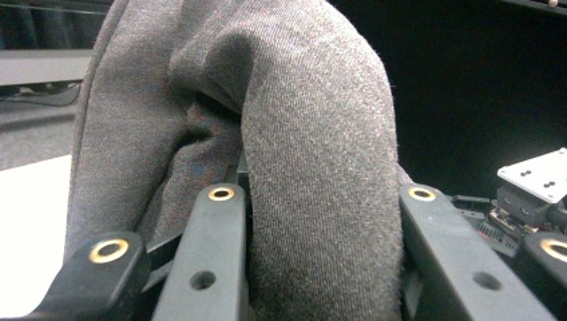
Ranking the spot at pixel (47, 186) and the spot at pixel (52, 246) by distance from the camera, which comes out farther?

the spot at pixel (47, 186)

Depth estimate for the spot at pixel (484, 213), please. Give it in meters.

0.323 metres

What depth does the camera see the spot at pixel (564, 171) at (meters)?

0.287 metres

